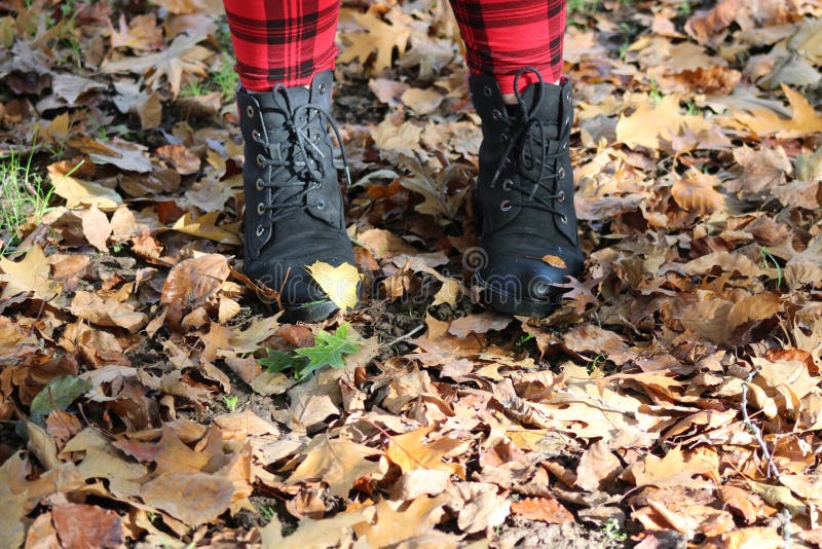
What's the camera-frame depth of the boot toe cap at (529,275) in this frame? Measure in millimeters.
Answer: 1174
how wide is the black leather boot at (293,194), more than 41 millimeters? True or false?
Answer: True
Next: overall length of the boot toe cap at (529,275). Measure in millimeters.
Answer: 98
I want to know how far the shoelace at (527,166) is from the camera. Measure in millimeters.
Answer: 1191
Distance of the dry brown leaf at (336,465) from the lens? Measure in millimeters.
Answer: 980
